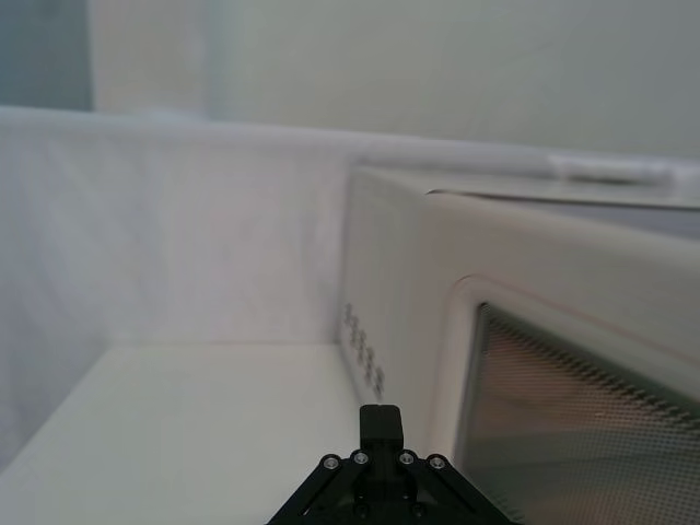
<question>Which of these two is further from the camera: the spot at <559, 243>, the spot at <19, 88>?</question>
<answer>spot at <19, 88></answer>
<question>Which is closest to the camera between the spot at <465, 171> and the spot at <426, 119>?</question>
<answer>spot at <465, 171></answer>
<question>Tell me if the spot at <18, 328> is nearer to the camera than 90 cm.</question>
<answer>Yep</answer>
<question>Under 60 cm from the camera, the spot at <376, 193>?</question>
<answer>Yep</answer>
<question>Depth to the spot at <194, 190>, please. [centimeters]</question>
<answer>53.3</answer>
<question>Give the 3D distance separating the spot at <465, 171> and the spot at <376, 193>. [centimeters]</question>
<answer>21.9</answer>
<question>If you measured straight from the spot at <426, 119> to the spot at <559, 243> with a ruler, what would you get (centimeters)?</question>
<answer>53.1</answer>
